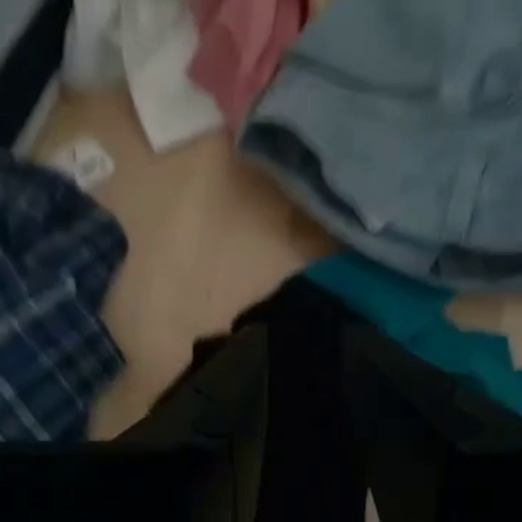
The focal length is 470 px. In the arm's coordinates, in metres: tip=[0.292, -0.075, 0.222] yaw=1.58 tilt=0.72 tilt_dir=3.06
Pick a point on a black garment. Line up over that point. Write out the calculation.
Black garment: at (290, 406)
Where the gripper would land: (254, 411)
Offset right in the picture ≈ 0.022 m
Offset up in the picture ≈ 0.003 m
Picture right, in the arm's axes = (cos(yaw), sin(yaw)) = (cos(1.58), sin(1.58)) = (-0.009, 1.000)
Picture up, in the arm's axes = (-sin(yaw), cos(yaw)) = (-1.000, -0.009)
Move = offset right × picture right + offset up × picture up = 0.022 × (-0.009, 1.000) + 0.003 × (-1.000, -0.009) = (-0.003, 0.022) m
Target = tip + move = (0.292, -0.075) + (-0.003, 0.022) = (0.289, -0.053) m
Length of the move = √((-0.003)² + 0.022²) = 0.022 m
Already lined up (within 0.02 m)? 0.022 ≥ 0.02, so no
